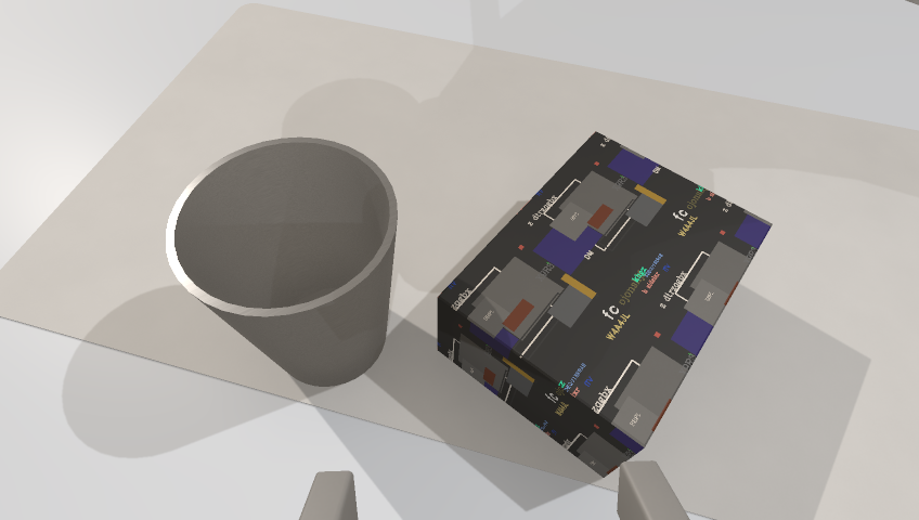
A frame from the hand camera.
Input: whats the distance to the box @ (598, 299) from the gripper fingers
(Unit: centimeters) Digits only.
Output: 12.3
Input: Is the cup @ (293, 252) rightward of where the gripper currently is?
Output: No.
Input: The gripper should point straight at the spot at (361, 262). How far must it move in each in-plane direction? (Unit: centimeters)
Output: left 5.5; up 1.4
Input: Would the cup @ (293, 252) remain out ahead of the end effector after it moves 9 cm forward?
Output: Yes.
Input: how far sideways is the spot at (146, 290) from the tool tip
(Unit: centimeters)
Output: left 18.0
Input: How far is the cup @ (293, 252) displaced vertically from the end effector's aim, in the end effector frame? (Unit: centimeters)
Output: up 2.0
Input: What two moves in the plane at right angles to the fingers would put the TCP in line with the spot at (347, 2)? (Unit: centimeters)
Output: left 10.1; up 18.2
